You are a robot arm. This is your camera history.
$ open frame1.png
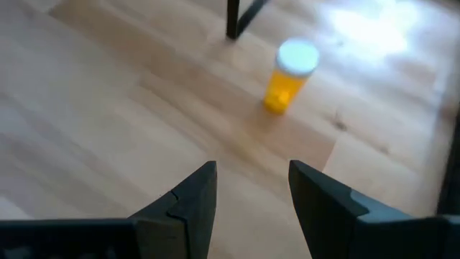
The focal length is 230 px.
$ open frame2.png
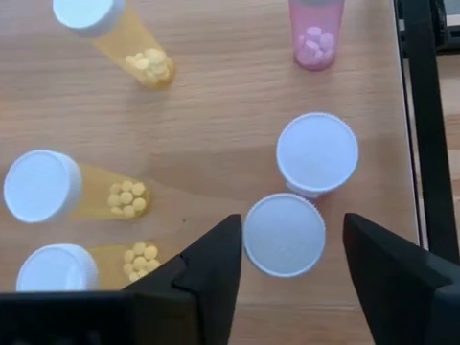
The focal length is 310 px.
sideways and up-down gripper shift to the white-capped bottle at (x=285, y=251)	0.2 in to the left / 0.0 in down
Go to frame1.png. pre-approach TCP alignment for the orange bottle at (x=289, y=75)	0.9 in to the right / 1.4 in up
